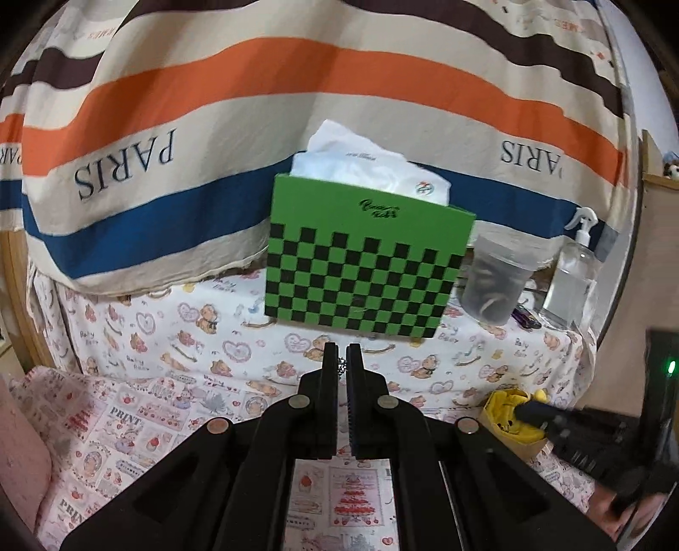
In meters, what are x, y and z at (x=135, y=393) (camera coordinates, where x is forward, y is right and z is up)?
(0.247, -0.271, -0.149)

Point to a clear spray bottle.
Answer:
(573,280)

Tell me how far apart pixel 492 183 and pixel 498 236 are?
0.269 feet

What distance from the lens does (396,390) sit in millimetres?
311

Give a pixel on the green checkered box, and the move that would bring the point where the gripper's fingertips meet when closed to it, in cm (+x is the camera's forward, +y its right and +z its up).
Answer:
(365, 271), offset (9.3, 2.4, 4.4)

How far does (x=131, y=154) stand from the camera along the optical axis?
176mm

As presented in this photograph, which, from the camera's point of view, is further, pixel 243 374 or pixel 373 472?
pixel 243 374

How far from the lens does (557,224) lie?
30.3 centimetres

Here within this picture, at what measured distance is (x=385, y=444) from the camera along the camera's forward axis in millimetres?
67

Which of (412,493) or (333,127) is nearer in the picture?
(412,493)

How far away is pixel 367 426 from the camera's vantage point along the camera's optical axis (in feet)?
0.241

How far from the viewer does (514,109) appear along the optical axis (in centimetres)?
24.9

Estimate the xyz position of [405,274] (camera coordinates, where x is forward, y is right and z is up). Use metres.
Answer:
(0.225, 0.059, 0.007)

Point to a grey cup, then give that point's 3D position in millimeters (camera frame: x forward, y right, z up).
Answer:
(495, 284), at (287, 199, -2)

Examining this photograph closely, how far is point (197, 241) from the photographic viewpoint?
0.798 ft

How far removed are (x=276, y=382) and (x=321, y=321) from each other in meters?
0.120

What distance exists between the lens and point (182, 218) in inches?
8.62

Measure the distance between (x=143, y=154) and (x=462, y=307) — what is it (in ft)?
1.409

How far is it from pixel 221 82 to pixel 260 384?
1.126 feet

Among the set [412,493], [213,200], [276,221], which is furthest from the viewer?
[213,200]
